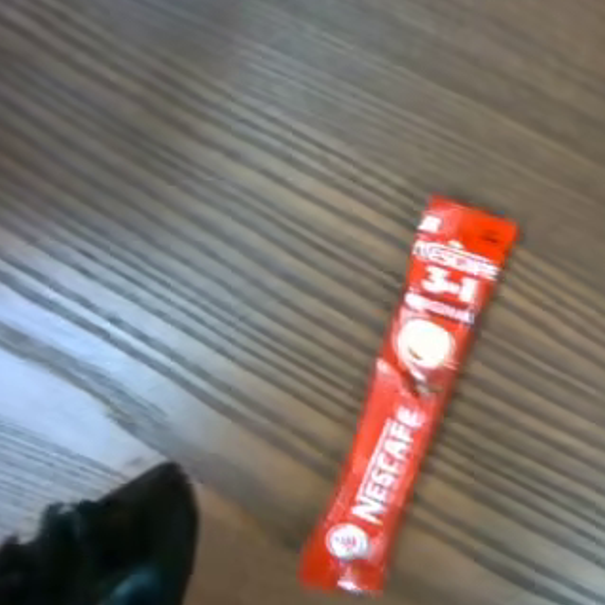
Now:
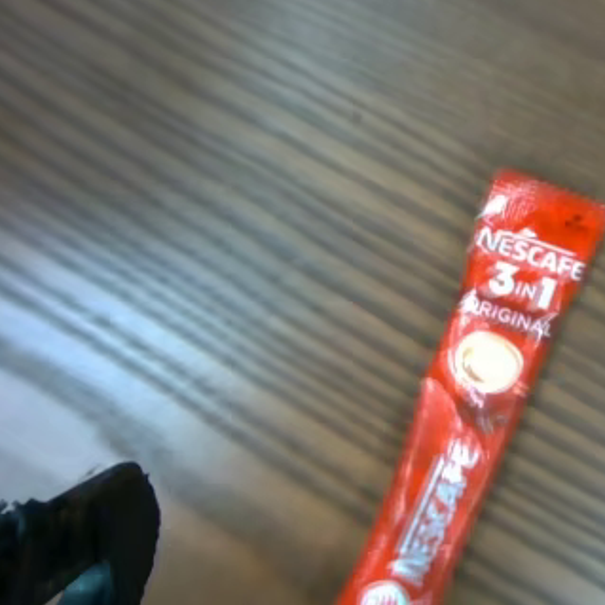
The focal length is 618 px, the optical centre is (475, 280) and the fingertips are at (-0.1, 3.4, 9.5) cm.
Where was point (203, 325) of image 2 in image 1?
[199, 320]
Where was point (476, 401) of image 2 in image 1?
[418, 375]
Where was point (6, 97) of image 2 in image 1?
[37, 140]
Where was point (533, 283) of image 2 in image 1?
[458, 282]
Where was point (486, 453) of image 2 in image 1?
[426, 417]
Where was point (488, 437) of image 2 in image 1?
[427, 404]
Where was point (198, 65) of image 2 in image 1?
[196, 116]
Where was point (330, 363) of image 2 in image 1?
[302, 348]
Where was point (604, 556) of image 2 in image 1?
[522, 498]
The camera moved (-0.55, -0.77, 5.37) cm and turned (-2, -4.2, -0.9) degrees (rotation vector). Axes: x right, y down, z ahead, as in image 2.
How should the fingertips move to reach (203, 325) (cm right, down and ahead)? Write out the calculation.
In image 1: (199, 320)
Lens distortion: small
Corrected for the turn = (199, 320) rotated by (2, 4.2, 0.9) degrees = (252, 294)
Parallax in x = 252 - 203 = 49 px
Pixels from centre = 252 - 475 = -223 px
Depth = (focal length · move right - pixels from centre · move ahead) / parallax = (618 · (-0.55) - (-223) · 5.37) / 49 = (-339.9 - (-1197.51)) / 49 = 857.61 / 49 = 17.5 cm
Right of the camera = (x - centre x) · depth / focal length = (203 - 475) · 17.5 / 618 = -7.7 cm
Down from the camera = (y - centre y) · depth / focal length = (325 - 280) · 17.5 / 618 = 1.3 cm
Offset = (right, down, depth) - fingertips = (-7.7, 1.3, 17.5) - (-0.1, 3.4, 9.5) = (-7.6, -2.1, 8.0) cm
If I closed now, would that point be between the fingertips? no
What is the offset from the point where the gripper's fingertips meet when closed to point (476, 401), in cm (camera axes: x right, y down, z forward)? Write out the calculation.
In image 1: (418, 375)
Lens distortion: small
Corrected for the turn = (418, 375) rotated by (2, 4.2, 0.9) degrees = (462, 352)
Parallax in y = 352 - 401 = -49 px
Pixels from centre = 352 - 280 = 72 px
Depth = (focal length · move down - pixels from centre · move ahead) / parallax = (618 · (-0.77) - 72 · 5.37) / (-49) = (-475.86 - 386.64) / (-49) = -862.5 / (-49) = 17.6 cm
Right of the camera = (x - centre x) · depth / focal length = (476 - 475) · 17.6 / 618 = 0.0 cm
Down from the camera = (y - centre y) · depth / focal length = (401 - 280) · 17.6 / 618 = 3.4 cm
Offset = (right, down, depth) - fingertips = (0.0, 3.4, 17.6) - (-0.1, 3.4, 9.5) = (0.1, 0.0, 8.1) cm
If I closed now, would that point be between the fingertips? no
